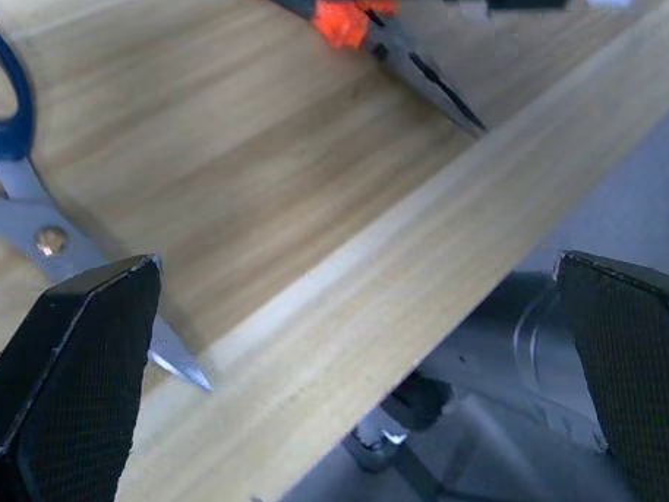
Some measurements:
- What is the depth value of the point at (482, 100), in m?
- 0.291 m
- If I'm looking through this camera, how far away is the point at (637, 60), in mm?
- 354 mm
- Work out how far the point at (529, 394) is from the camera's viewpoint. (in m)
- 0.367 m
